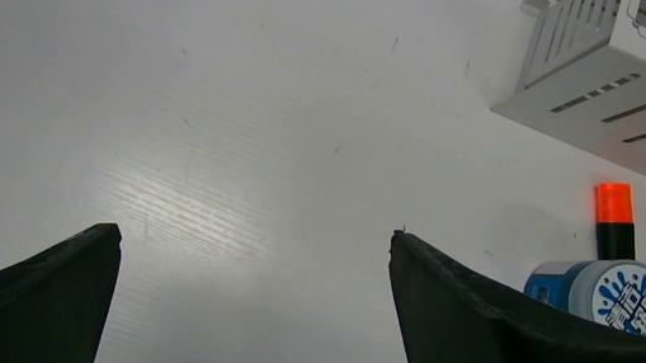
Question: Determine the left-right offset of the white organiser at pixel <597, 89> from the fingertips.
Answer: I'd say 222 mm right.

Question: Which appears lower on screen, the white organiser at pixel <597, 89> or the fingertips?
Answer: In the image, the fingertips appear lower than the white organiser at pixel <597, 89>.

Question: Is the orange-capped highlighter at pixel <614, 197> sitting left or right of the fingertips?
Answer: Right, no doubt.

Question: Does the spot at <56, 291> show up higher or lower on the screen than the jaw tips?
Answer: In the image, the spot at <56, 291> appears lower than the jaw tips.

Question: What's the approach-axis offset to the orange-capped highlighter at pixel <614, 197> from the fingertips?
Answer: Estimated 161 mm.

